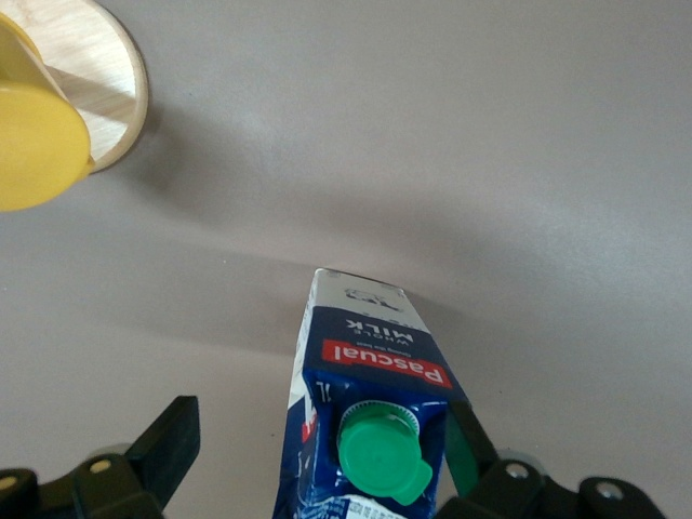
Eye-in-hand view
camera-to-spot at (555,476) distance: 15.6 in
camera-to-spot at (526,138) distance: 13.2 in
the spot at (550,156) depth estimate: 13.3 in
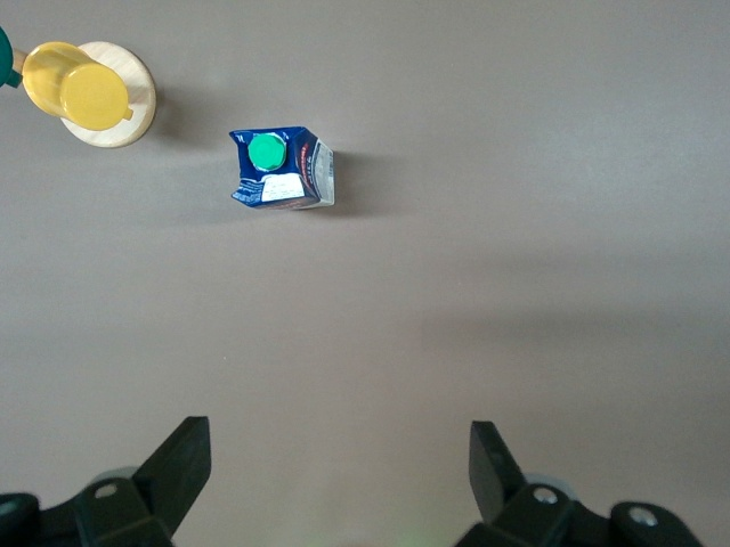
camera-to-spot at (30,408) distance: 26.0 in
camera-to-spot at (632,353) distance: 24.2 in
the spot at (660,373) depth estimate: 24.3 in
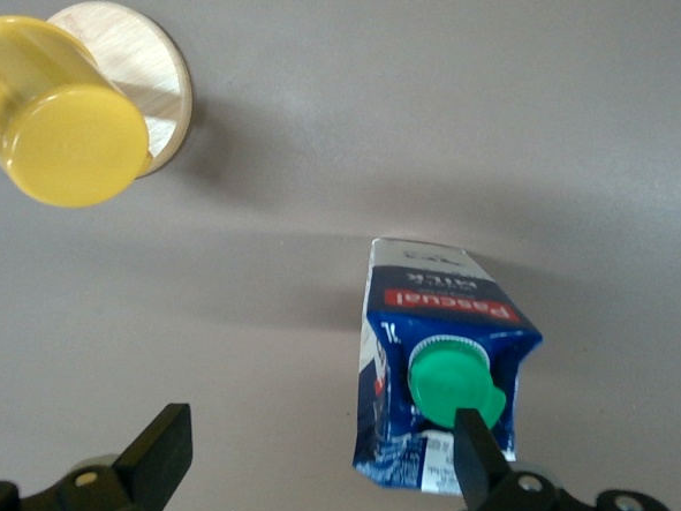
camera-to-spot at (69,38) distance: 9.5 in
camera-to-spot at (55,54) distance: 8.8 in
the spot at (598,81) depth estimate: 12.9 in
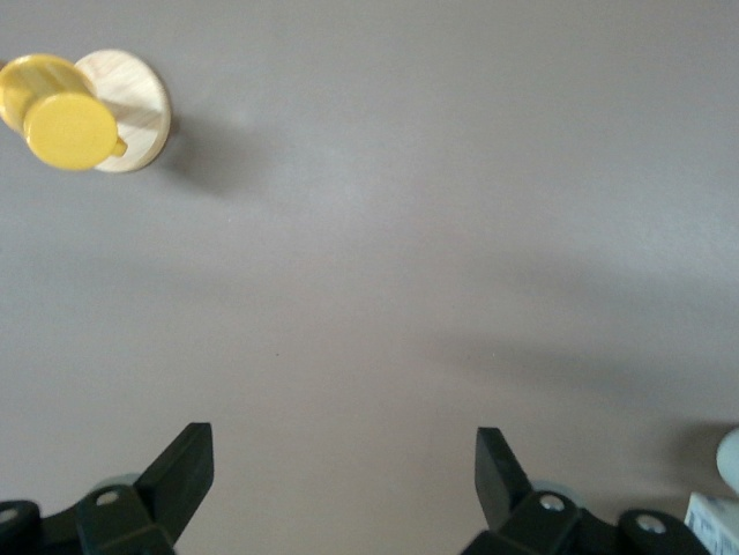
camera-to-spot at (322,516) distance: 21.3 in
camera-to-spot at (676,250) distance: 17.5 in
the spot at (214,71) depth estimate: 19.1 in
